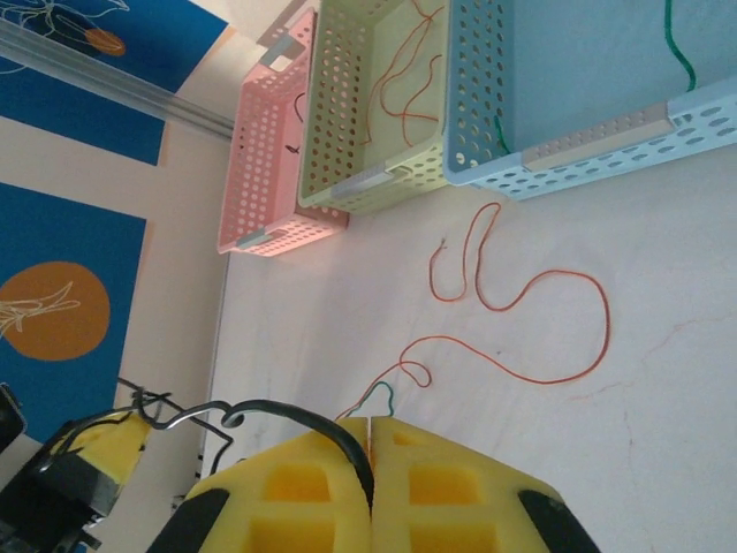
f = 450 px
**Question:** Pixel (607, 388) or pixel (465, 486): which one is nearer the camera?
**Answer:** Pixel (465, 486) is closer.

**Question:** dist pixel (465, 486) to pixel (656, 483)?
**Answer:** I get 260 mm.

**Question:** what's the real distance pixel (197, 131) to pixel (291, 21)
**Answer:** Just about 357 mm.

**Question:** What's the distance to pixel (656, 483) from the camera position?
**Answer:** 262 mm.

